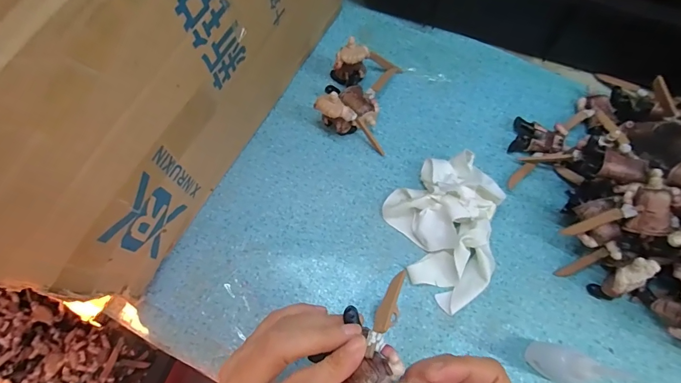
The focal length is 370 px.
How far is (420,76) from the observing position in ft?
1.314

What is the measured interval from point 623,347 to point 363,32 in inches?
15.34

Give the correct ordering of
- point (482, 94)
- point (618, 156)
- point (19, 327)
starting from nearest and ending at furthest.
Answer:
point (618, 156)
point (482, 94)
point (19, 327)

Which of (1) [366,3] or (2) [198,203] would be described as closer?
(2) [198,203]

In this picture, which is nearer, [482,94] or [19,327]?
[482,94]

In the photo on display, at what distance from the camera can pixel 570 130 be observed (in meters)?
0.368

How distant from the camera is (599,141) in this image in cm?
32.0

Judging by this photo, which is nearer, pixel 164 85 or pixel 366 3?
pixel 164 85

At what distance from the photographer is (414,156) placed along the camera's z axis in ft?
1.216

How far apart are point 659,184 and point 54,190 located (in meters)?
0.387

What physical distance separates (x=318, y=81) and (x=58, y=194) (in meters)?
0.271

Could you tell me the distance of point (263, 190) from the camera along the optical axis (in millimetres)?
360

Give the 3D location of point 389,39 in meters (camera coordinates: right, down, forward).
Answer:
(0.055, -0.171, 0.419)

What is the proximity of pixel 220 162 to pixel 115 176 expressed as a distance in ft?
0.415

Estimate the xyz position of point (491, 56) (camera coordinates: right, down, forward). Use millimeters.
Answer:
(163, -146, 405)

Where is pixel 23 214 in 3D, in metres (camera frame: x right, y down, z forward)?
(-0.147, 0.011, 0.173)

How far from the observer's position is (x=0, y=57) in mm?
140

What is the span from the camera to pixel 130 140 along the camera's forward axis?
217 millimetres

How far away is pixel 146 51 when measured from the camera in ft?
0.649

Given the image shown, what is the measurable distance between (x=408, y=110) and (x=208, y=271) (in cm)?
25.0

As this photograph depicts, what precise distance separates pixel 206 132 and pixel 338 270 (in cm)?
16.0

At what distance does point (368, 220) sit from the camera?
0.349 m

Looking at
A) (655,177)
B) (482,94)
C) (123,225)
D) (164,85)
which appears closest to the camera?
(164,85)
